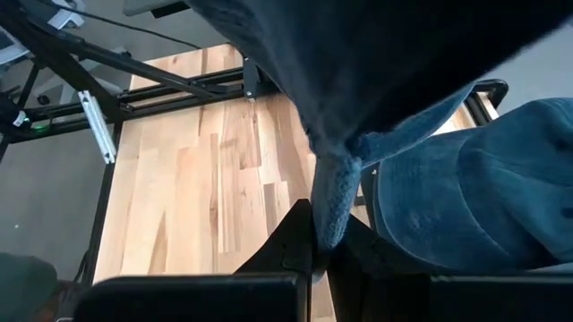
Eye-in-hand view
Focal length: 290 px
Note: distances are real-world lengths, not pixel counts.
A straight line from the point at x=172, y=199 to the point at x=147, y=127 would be 0.206 m long.
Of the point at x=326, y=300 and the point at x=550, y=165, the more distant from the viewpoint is the point at x=326, y=300.
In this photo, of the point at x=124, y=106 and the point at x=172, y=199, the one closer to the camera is the point at x=172, y=199.
